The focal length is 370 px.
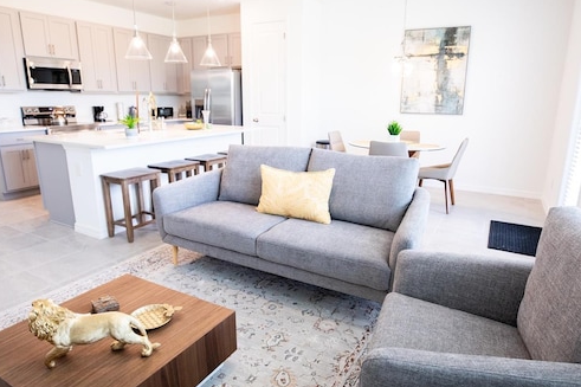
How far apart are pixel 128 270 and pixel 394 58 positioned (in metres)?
4.45

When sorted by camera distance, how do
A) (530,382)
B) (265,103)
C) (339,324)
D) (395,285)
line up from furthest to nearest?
1. (265,103)
2. (339,324)
3. (395,285)
4. (530,382)

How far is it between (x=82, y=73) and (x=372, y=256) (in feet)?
18.9

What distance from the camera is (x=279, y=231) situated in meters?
2.44

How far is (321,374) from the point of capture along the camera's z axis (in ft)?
5.84

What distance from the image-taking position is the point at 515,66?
4.85m

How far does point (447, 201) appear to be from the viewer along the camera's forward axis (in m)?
4.49

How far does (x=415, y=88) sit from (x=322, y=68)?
157 centimetres

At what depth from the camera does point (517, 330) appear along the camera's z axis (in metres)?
1.35

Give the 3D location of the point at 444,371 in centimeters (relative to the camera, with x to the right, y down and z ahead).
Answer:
(39, 45, 91)

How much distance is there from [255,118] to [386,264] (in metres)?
4.74

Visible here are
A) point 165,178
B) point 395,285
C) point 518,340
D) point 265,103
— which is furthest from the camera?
point 265,103

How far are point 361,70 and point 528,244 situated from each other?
3.63 meters

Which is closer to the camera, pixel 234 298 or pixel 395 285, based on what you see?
pixel 395 285

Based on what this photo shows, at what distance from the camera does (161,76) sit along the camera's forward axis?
7.21m

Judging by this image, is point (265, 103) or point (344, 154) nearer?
point (344, 154)

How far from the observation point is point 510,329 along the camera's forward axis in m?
1.37

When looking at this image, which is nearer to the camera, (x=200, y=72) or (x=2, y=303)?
(x=2, y=303)

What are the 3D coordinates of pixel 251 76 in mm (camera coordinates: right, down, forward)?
(-614, -1901, 6178)

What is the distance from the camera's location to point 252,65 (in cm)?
614

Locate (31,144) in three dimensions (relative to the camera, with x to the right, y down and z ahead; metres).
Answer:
(-3.47, -0.65, 5.32)

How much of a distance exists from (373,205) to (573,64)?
3.39 m

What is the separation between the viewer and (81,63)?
5.96 meters
